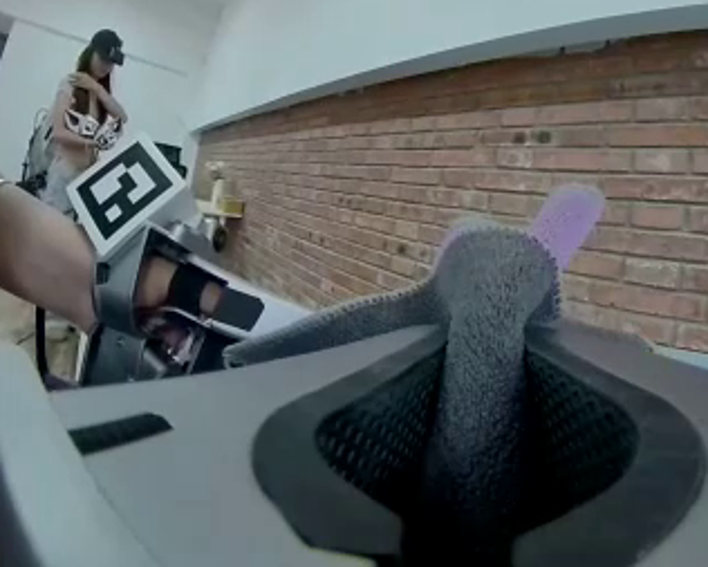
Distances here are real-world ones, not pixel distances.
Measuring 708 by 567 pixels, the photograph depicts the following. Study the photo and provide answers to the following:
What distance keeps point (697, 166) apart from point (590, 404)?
70.1 centimetres

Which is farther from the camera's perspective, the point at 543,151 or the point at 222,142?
the point at 222,142

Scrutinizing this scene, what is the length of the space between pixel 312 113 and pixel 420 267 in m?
1.10

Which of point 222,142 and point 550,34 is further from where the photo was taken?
point 222,142

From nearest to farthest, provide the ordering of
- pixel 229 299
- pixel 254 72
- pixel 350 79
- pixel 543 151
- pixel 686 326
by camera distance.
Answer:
pixel 229 299 → pixel 686 326 → pixel 543 151 → pixel 350 79 → pixel 254 72

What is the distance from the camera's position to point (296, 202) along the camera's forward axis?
5.811ft

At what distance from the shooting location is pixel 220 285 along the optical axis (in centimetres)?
20.9

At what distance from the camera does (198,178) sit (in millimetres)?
3915

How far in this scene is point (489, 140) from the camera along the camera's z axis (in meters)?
0.80

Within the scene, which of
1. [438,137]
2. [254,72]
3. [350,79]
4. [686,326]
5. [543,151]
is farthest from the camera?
[254,72]

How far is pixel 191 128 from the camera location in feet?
12.61

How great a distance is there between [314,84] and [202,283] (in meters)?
1.44

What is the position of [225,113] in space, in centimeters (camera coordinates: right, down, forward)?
(-111.9, -126.3, 260.5)

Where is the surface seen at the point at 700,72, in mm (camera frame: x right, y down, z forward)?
(666, -377, 332)

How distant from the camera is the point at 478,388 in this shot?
0.322ft

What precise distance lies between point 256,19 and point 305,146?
1616mm

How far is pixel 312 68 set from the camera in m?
1.39

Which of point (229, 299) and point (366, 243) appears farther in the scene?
point (366, 243)

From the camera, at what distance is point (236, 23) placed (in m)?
2.92

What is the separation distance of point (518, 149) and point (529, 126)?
67 millimetres

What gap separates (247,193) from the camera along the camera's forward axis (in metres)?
2.45

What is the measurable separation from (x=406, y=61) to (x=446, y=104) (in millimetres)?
188

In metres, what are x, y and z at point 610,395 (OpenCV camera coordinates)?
(0.053, 0.030, 0.063)
